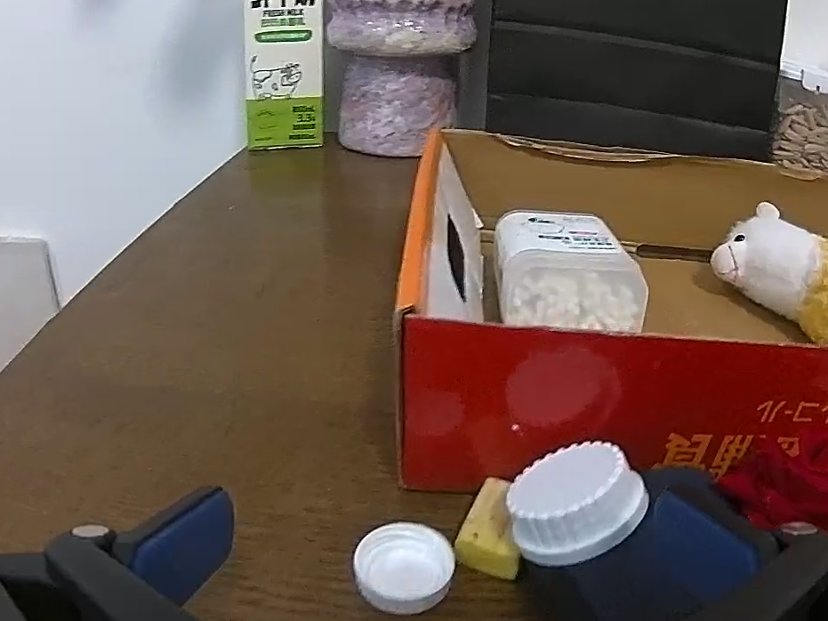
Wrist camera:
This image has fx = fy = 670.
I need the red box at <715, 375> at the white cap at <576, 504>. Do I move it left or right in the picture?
left
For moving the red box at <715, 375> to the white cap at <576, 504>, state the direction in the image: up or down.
down
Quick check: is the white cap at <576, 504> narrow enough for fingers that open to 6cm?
yes
